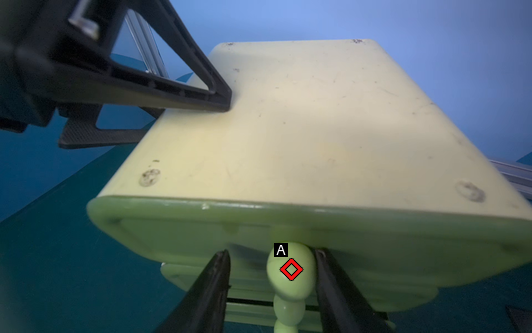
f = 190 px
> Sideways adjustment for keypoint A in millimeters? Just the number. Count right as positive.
11
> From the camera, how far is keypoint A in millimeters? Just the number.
80
